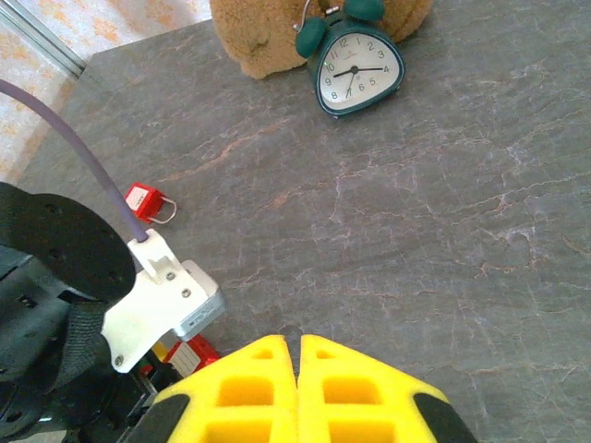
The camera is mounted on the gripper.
Question: How far away does the held padlock at (190, 353) sit from the point where this was shot?
Answer: Around 27.6 centimeters.

Question: Less than 20 centimeters between the lens and the teal alarm clock at (355, 69)? (yes/no)
Answer: no

Question: Depth-wise, the spot at (416, 176) or the spot at (293, 148): which comes first?
Answer: The spot at (416, 176) is closer to the camera.

Question: Let me know the depth of the spot at (213, 269).
Answer: The camera is 35.8 centimeters from the spot at (213, 269).

Question: How far does the camera sit from the spot at (418, 182)?
Answer: 30.8 centimeters or so.

Question: What is the depth value of the spot at (403, 68)?
Answer: Looks like 32.8 centimeters.

Question: Tell me the distance from the viewpoint to the spot at (65, 185).
Answer: I'd say 55.0 centimeters.

Question: Find the depth of the spot at (410, 17).
Answer: The spot at (410, 17) sits about 35.3 centimeters away.

